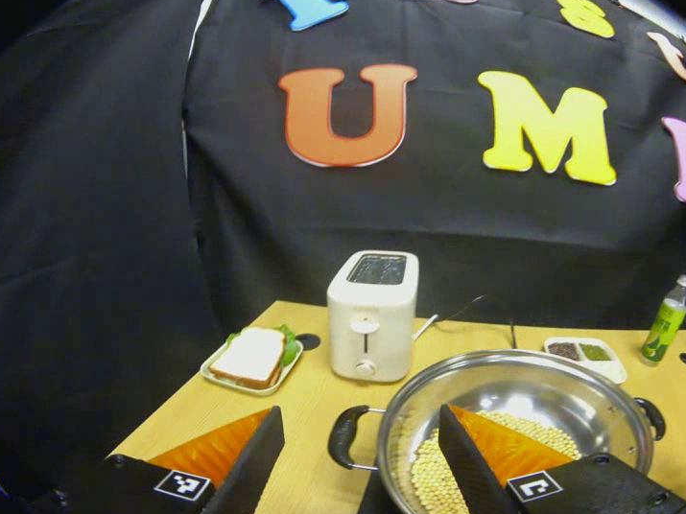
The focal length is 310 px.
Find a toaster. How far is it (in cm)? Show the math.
Pixel: (372, 316)
Edges: (328, 313), (414, 319)
Apparent span = sqrt((414 - 328)^2 + (319 - 313)^2) = 86 px
Physical span ≈ 11.3 cm
Distance from the camera = focal length * physical span / apparent span = 310 * 11.3 / 86 = 40.7 cm
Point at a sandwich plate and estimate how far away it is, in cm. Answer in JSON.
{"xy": [259, 388], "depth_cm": 37.8}
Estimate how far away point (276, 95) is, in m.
0.56
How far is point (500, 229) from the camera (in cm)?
62.0
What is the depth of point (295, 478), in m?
0.26
